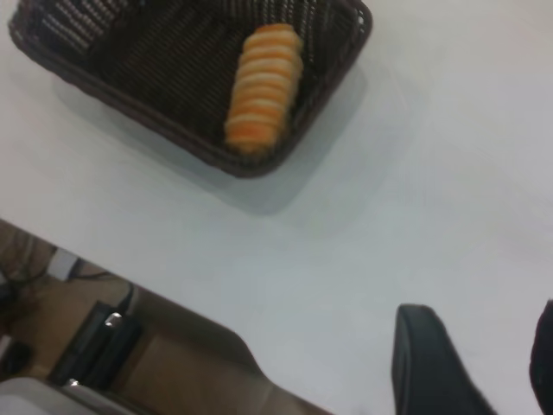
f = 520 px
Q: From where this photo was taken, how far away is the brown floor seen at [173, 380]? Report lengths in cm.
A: 141.8
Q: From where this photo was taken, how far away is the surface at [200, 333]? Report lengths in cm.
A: 145.2
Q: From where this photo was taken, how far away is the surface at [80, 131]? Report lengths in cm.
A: 54.8
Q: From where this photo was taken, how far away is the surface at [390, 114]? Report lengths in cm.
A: 52.6
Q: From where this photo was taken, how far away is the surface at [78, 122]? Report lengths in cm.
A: 55.2
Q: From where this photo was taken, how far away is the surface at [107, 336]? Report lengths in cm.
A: 143.5
